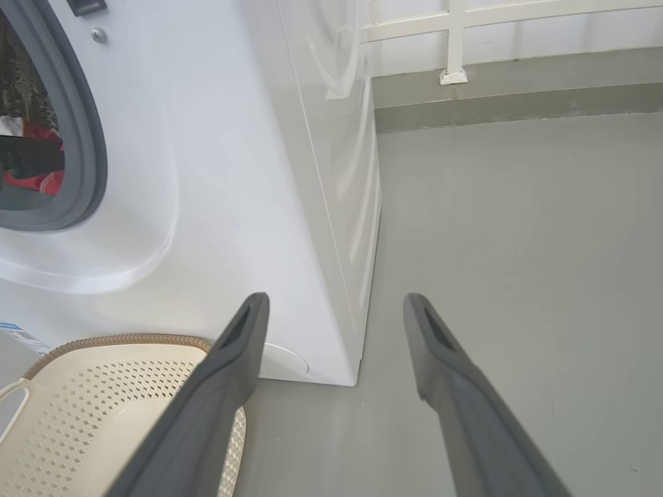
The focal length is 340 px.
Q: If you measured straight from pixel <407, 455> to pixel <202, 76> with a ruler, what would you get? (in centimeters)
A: 40.5
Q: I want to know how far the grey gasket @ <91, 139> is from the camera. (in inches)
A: 9.2
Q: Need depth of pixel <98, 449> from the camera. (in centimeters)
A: 44.7
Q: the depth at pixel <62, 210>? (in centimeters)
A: 29.8
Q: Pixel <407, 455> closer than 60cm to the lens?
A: Yep
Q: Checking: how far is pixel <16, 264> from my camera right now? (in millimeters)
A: 378
